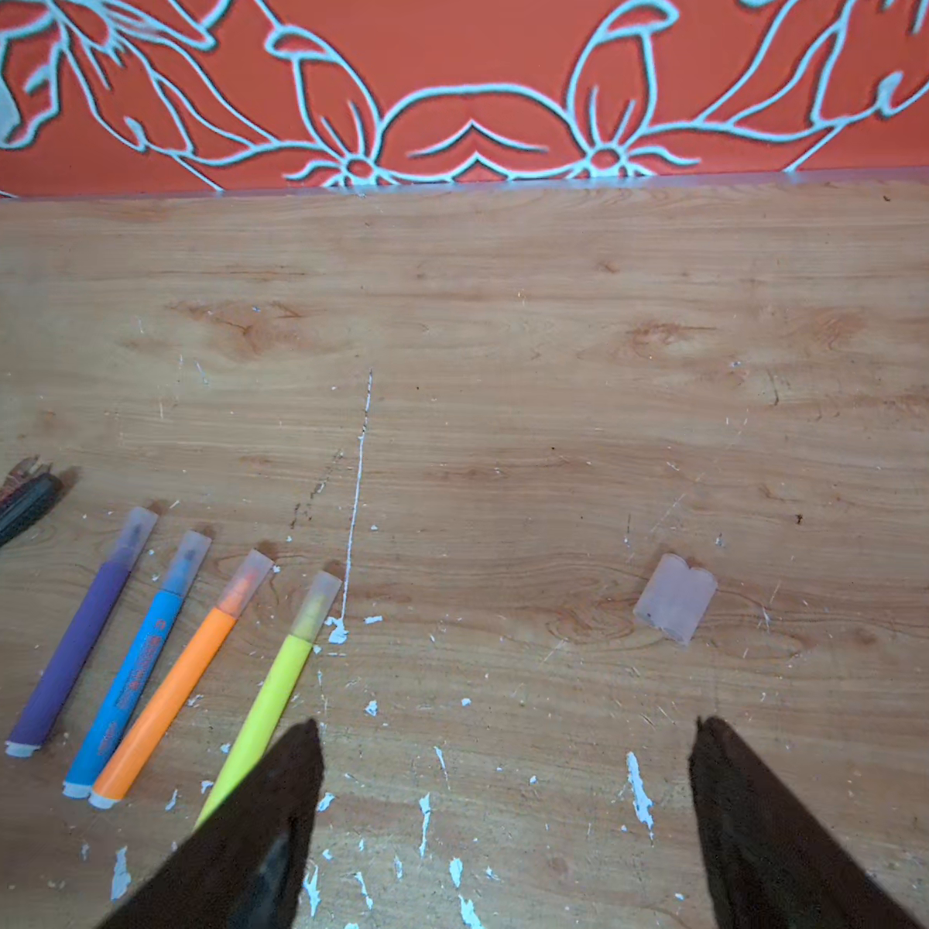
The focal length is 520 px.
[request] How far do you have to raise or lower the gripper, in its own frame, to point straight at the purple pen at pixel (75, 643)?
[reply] It's 14.2 centimetres down.
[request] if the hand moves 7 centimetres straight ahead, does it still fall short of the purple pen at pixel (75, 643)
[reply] yes
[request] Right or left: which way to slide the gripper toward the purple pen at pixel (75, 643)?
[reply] Pretty sure it's left.
